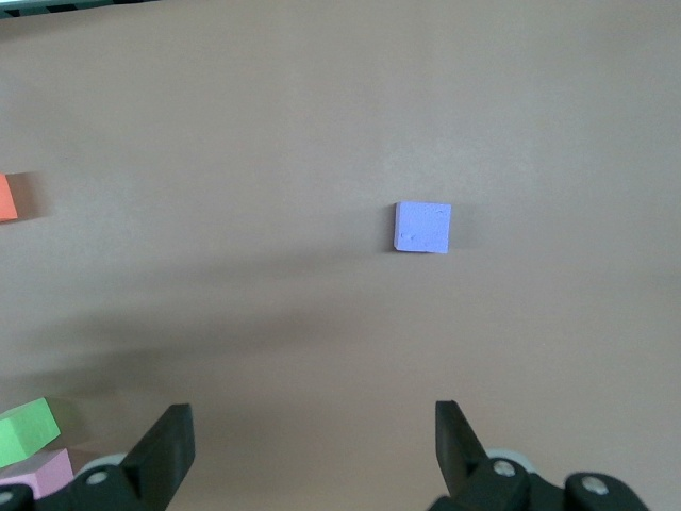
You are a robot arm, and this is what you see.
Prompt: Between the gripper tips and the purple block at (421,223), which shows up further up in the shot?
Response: the purple block at (421,223)

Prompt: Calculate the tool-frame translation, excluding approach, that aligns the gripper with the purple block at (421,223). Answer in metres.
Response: right: 0.107 m / up: 0.062 m

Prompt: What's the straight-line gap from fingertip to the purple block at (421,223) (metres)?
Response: 0.354 m

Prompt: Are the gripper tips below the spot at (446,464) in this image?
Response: no

